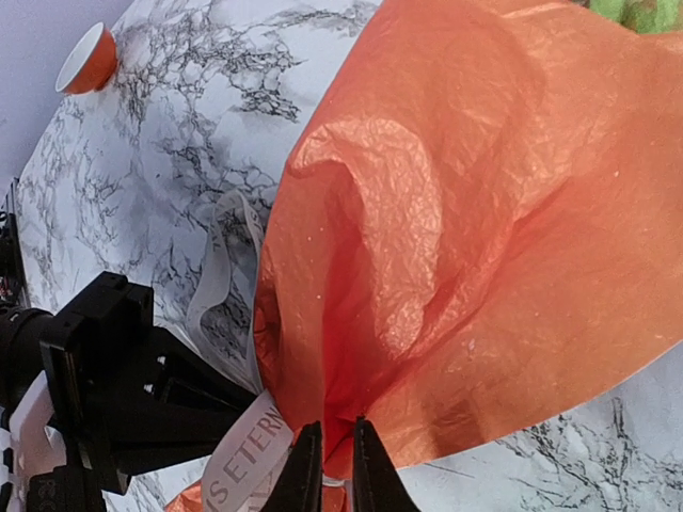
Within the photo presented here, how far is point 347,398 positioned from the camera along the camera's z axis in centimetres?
16.0

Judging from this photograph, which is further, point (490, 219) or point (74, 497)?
point (490, 219)

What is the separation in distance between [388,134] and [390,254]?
0.054 meters

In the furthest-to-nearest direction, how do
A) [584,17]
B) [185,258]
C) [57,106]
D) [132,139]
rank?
[57,106]
[132,139]
[185,258]
[584,17]

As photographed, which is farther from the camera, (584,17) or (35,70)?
(35,70)

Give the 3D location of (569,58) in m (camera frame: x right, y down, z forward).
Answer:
(0.094, -0.077, 0.111)

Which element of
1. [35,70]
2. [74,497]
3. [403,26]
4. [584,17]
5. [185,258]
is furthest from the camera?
[35,70]

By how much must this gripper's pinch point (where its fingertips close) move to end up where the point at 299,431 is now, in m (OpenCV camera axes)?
(-0.016, 0.030, 0.062)

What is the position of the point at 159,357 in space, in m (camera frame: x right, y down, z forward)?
(-0.083, 0.050, 0.159)

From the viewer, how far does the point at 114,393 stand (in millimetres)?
125

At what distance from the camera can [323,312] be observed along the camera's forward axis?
155 mm

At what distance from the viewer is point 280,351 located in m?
0.165

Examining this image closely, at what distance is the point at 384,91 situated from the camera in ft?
0.516

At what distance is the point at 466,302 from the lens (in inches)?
5.76

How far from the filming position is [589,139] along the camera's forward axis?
0.108 m

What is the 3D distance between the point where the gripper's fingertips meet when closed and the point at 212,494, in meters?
0.061

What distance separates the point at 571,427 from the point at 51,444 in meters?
0.235

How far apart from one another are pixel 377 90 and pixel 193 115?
0.206m

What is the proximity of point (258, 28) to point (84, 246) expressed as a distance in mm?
286

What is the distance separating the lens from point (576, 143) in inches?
4.44

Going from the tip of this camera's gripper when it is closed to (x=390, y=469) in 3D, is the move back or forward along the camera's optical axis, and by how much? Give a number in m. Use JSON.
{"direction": "back", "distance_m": 0.025}

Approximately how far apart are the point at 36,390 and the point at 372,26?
23.2 cm

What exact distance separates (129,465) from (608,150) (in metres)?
0.234

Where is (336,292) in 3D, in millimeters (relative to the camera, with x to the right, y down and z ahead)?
(2, 18, 162)

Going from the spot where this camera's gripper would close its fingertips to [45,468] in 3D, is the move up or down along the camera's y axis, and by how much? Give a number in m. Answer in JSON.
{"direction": "down", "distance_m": 0.034}

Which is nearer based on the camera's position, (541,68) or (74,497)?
(74,497)

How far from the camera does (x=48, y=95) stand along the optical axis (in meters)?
0.522
